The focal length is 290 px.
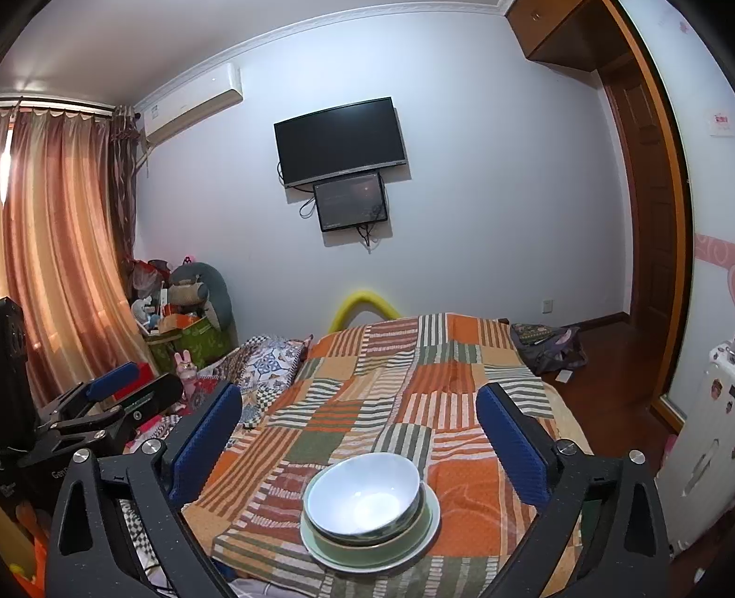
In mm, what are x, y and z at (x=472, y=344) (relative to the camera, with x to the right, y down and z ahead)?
(330, 141, 858)

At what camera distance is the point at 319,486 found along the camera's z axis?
324mm

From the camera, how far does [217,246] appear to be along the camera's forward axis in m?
1.792

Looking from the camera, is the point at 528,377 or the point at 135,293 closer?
the point at 528,377

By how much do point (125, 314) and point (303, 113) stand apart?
172.4 cm

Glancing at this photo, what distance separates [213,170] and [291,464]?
1916 mm

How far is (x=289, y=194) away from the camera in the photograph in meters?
1.681

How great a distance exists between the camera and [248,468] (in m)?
0.490

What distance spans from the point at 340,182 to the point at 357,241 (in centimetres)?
37.2

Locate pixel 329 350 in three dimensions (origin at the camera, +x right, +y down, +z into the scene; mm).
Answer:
(-141, 187, 1049)

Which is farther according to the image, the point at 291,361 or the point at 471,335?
the point at 291,361

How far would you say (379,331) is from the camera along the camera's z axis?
1.067m

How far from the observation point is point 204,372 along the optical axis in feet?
3.458

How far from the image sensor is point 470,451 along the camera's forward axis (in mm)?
417

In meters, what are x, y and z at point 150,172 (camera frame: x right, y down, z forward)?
(-1.717, -1.030, 1.672)

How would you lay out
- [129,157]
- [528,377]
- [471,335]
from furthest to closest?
[129,157] → [471,335] → [528,377]

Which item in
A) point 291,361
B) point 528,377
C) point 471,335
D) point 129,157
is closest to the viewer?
point 528,377

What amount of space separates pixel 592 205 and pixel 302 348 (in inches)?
82.56

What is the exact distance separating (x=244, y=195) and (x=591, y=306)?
2.618 metres

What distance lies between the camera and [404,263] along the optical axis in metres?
1.743

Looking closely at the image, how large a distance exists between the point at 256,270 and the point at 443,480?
174.3cm

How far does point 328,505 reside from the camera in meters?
0.299
